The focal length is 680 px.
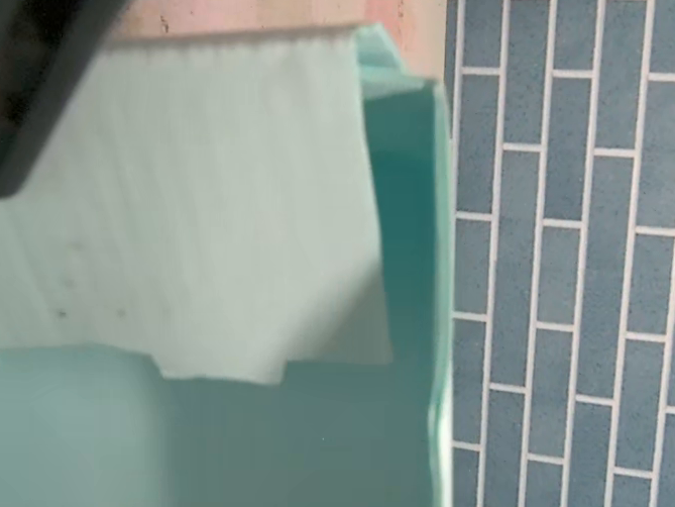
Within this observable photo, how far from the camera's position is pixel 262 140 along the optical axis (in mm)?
84

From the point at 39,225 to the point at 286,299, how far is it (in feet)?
0.109

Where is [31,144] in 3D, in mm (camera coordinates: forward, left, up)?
(78, 32, 11)

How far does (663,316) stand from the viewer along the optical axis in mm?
591

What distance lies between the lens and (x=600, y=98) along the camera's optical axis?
0.579 metres

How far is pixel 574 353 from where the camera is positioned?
0.628 m

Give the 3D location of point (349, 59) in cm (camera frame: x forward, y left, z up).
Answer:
(7.7, -0.2, 2.0)

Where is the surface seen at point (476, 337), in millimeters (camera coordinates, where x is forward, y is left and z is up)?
(661, -141, -78)

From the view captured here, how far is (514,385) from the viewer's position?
2.151 feet

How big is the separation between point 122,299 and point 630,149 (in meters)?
0.568

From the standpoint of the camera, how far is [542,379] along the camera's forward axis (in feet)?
2.113

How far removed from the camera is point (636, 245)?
1.935 ft

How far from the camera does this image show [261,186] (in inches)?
3.43

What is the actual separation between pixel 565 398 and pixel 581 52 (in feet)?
0.998

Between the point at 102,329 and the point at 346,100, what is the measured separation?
1.94 inches

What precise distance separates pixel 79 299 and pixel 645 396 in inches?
24.29

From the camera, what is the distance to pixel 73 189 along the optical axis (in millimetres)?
92
